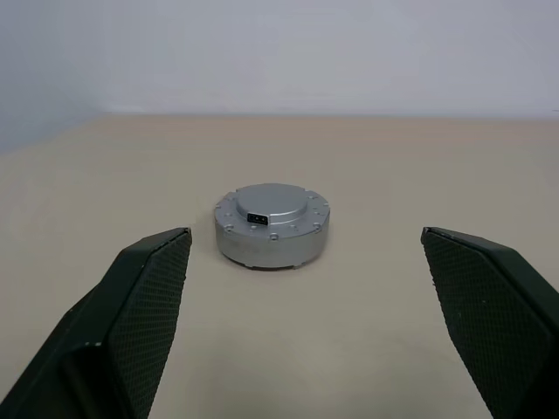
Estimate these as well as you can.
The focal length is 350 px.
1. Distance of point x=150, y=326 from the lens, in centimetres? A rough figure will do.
7
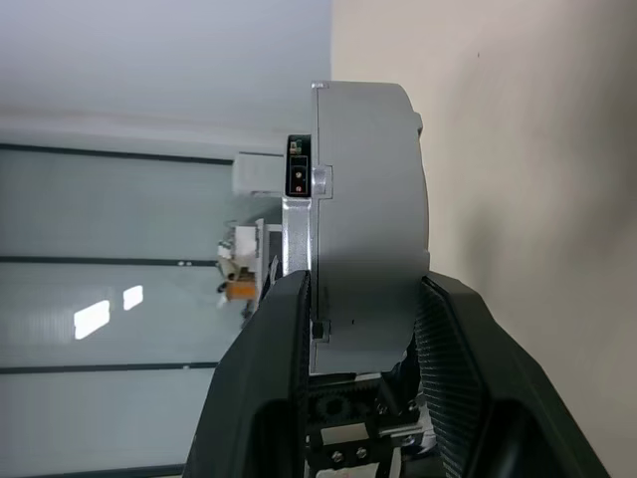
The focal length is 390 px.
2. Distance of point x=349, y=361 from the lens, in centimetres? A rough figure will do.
10
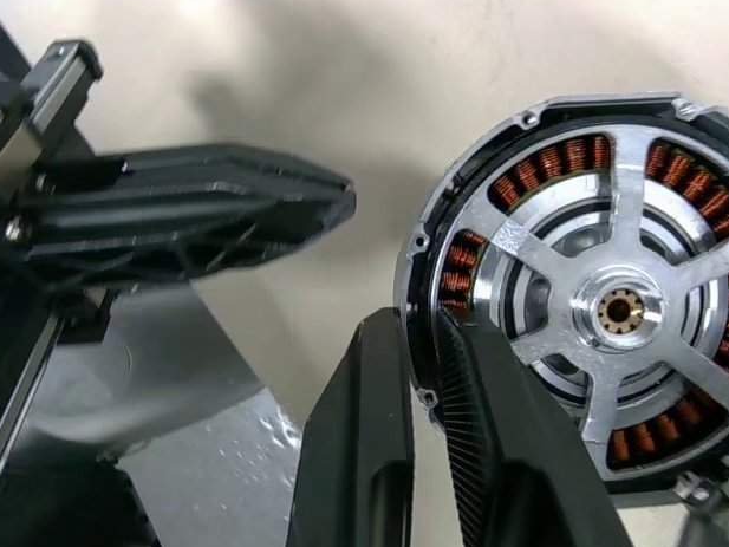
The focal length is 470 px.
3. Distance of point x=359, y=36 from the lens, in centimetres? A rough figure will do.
17
